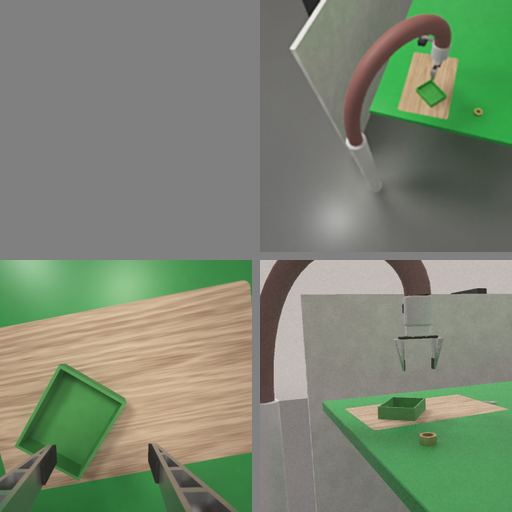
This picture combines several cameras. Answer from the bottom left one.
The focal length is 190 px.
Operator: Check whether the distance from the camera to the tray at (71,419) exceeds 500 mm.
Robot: No
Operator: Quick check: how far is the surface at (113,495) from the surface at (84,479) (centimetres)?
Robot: Roughly 5.0 cm in a straight line.
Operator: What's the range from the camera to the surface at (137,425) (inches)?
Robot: Estimated at 10.5 in.
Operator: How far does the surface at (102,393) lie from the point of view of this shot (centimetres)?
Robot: 25.5 cm.
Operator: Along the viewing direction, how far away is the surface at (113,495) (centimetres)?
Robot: 28.0 cm from the camera.
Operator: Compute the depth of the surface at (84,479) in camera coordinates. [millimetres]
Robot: I'd say 273 mm.
